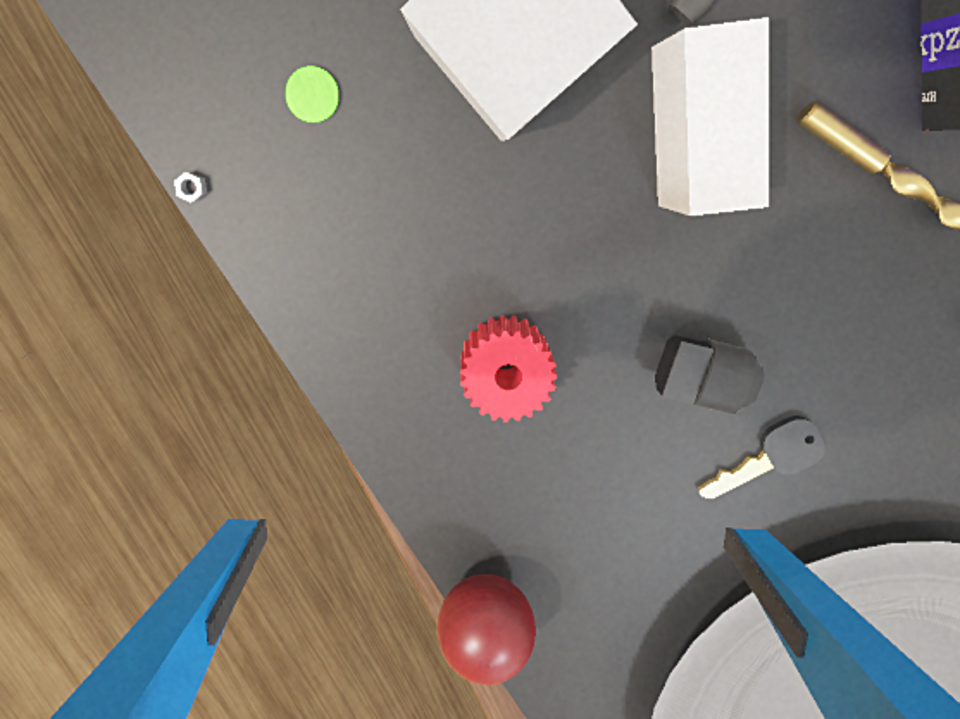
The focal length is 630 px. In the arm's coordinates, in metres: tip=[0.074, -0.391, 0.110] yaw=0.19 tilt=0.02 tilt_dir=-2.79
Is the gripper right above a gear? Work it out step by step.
Gear: at (507, 381)
Going straight down, the gripper lands at: (486, 383)
Offset right in the picture ≈ 0.009 m
Offset up in the picture ≈ -0.003 m
Picture right, in the arm's axes = (cos(yaw), sin(yaw)) = (cos(0.19), sin(0.19)) = (0.982, 0.189)
Picture up, in the arm's axes = (-sin(yaw), cos(yaw)) = (-0.189, 0.982)
Move = offset right * picture right + offset up * picture up = 0.009 * (0.982, 0.189) + (-0.003) * (-0.189, 0.982) = (0.009, -0.001) m
New position = tip + move = (0.074, -0.391) + (0.009, -0.001) = (0.083, -0.392) m
Length of the move = sqrt(0.009^2 + (-0.001)^2) = 0.009 m
Lined up (within 0.02 m)? 0.009 < 0.02, so yes
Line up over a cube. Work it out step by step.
Cube: at (517, 14)
Going straight down, the gripper lands at: (486, 383)
Offset right in the picture ≈ 0.006 m
Offset up in the picture ≈ 0.121 m
Picture right, in the arm's axes = (cos(yaw), sin(yaw)) = (cos(0.19), sin(0.19)) = (0.982, 0.189)
Picture up, in the arm's axes = (-sin(yaw), cos(yaw)) = (-0.189, 0.982)
Move = offset right * picture right + offset up * picture up = 0.006 * (0.982, 0.189) + 0.121 * (-0.189, 0.982) = (-0.017, 0.120) m
New position = tip + move = (0.074, -0.391) + (-0.017, 0.120) = (0.057, -0.271) m
Length of the move = sqrt((-0.017)^2 + 0.120^2) = 0.121 m
Lined up already (within 0.02 m)? 0.121 >= 0.02, so no
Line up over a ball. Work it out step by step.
Ball: at (486, 630)
Going straight down, the gripper lands at: (486, 383)
Offset right in the picture ≈ 0.002 m
Offset up in the picture ≈ -0.095 m
Picture right, in the arm's axes = (cos(yaw), sin(yaw)) = (cos(0.19), sin(0.19)) = (0.982, 0.189)
Picture up, in the arm's axes = (-sin(yaw), cos(yaw)) = (-0.189, 0.982)
Move = offset right * picture right + offset up * picture up = 0.002 * (0.982, 0.189) + (-0.095) * (-0.189, 0.982) = (0.020, -0.093) m
New position = tip + move = (0.074, -0.391) + (0.020, -0.093) = (0.094, -0.484) m
Length of the move = sqrt(0.020^2 + (-0.093)^2) = 0.095 m
Lined up already (within 0.02 m)? 0.095 >= 0.02, so no
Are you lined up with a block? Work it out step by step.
Block: at (712, 118)
Going straight down, the gripper lands at: (486, 383)
Offset right in the picture ≈ 0.068 m
Offset up in the picture ≈ 0.094 m
Picture right, in the arm's axes = (cos(yaw), sin(yaw)) = (cos(0.19), sin(0.19)) = (0.982, 0.189)
Picture up, in the arm's axes = (-sin(yaw), cos(yaw)) = (-0.189, 0.982)
Move = offset right * picture right + offset up * picture up = 0.068 * (0.982, 0.189) + 0.094 * (-0.189, 0.982) = (0.049, 0.105) m
New position = tip + move = (0.074, -0.391) + (0.049, 0.105) = (0.123, -0.286) m
Length of the move = sqrt(0.049^2 + 0.105^2) = 0.116 m
Lined up (within 0.02 m)? 0.116 >= 0.02, so no
